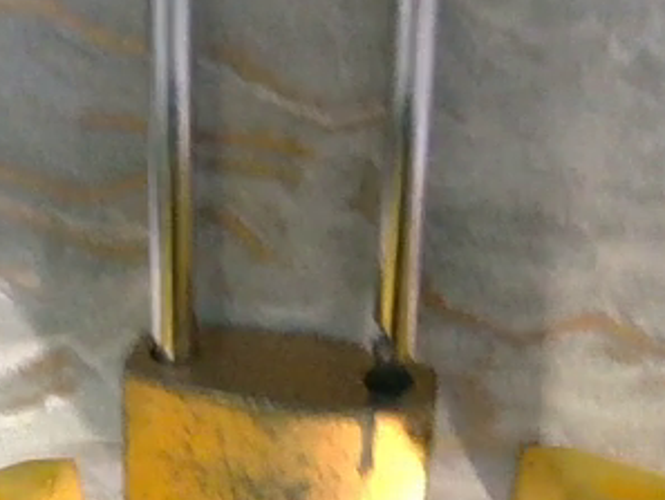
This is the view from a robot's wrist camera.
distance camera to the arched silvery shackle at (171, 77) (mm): 79
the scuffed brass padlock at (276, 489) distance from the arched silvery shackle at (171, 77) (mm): 40
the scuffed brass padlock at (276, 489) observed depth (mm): 84
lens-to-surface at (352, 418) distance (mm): 81
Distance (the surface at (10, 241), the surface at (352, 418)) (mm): 40
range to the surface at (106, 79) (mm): 80
